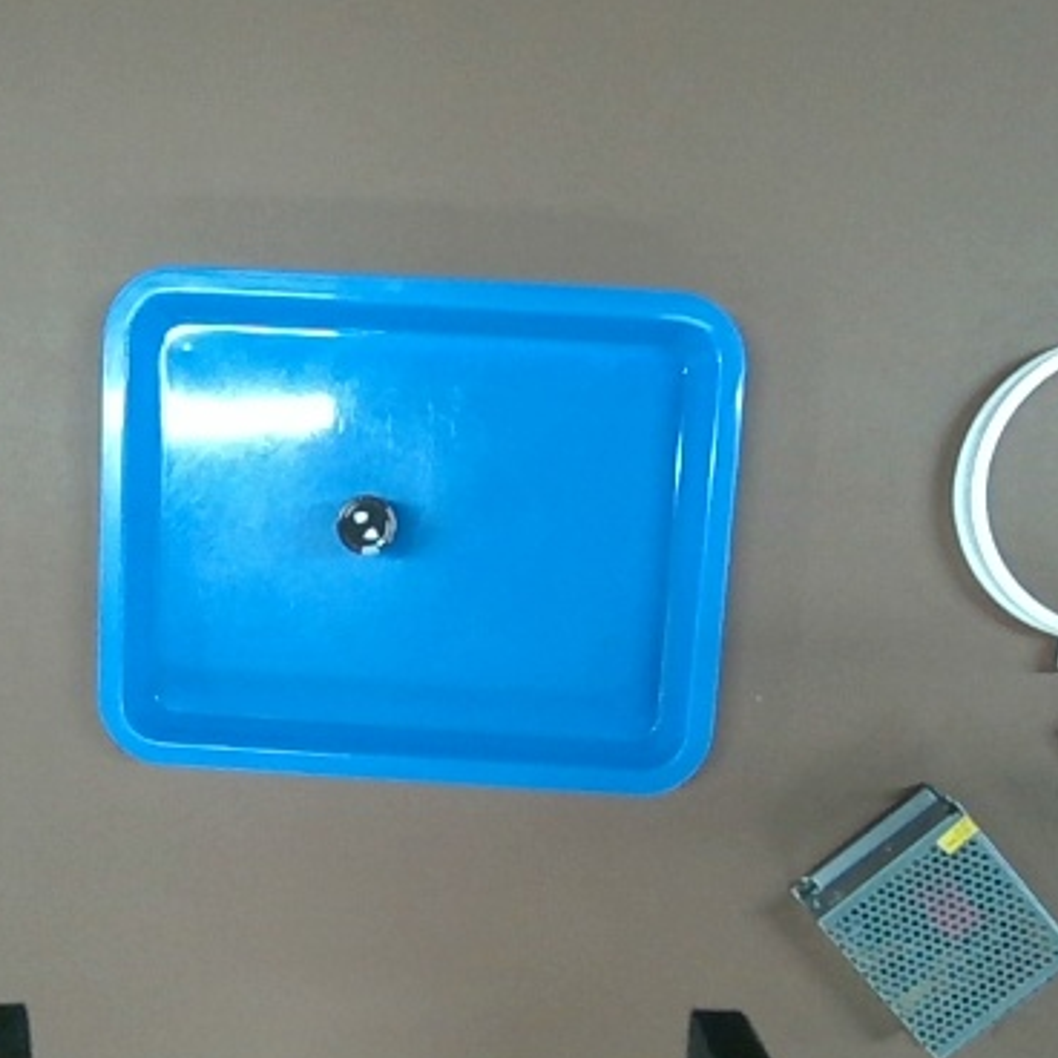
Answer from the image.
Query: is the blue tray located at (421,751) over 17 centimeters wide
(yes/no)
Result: yes
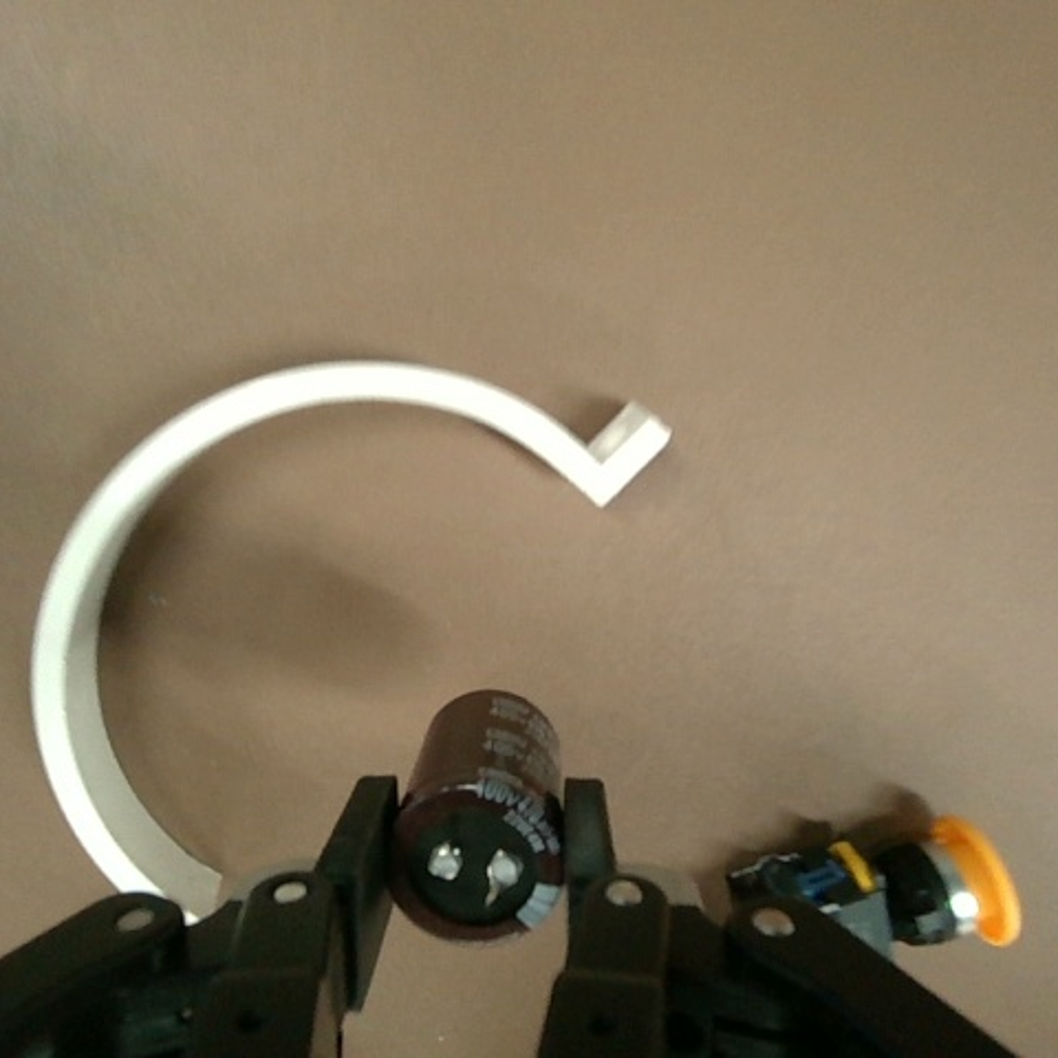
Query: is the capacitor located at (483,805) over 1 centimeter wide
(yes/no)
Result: yes
